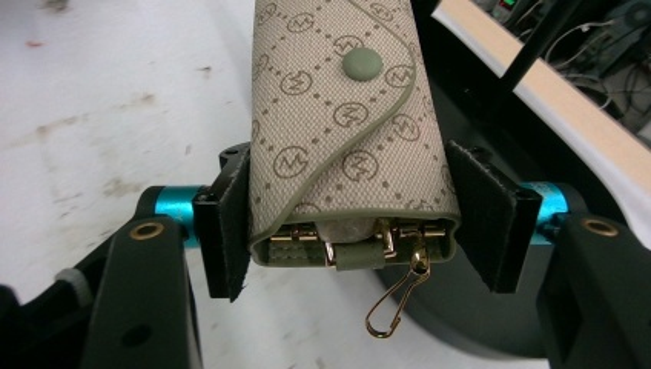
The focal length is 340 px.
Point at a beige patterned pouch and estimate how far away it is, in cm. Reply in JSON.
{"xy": [350, 189], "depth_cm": 8.5}
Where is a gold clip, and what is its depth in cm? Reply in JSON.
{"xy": [419, 265], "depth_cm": 9.0}
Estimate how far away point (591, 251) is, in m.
0.06
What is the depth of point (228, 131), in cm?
23.6
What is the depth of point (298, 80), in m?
0.09
